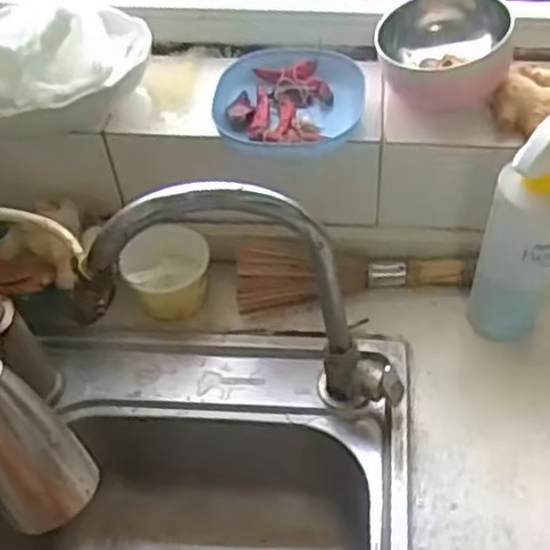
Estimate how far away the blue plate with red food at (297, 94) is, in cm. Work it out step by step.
Edge pixels: (213, 94), (365, 101)
Actual span parallel to the image plane ~ 13.9 cm
Span in pixels = sqrt((365 - 213)**2 + (101 - 94)**2) = 152 px
Focal length ~ 770 px
Distance = focal length * actual span / span in pixels = 770 * 13.9 / 152 = 70.4 cm
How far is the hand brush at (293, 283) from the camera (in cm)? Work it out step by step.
Edge pixels: (237, 275), (471, 275)
Actual span parallel to the image plane ~ 22.6 cm
Span in pixels = 471 - 237 = 234 px
Distance = focal length * actual span / span in pixels = 770 * 22.6 / 234 = 74.4 cm
